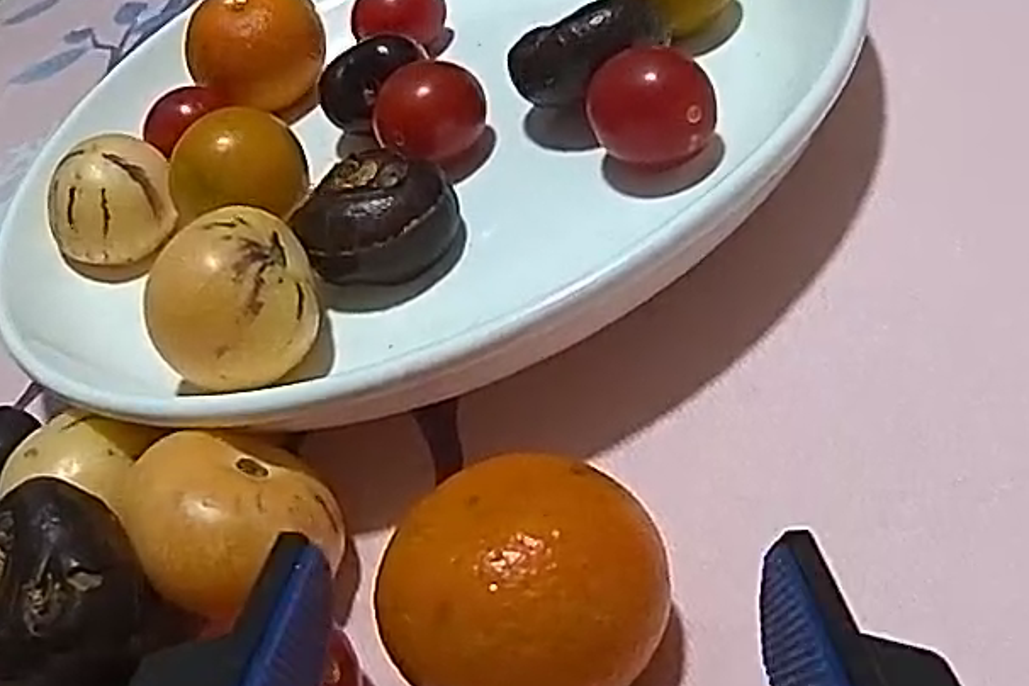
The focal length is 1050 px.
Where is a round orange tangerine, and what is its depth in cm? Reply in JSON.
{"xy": [523, 593], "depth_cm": 14.1}
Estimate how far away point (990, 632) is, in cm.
14.8
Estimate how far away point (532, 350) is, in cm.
19.6
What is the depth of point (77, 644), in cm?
15.6
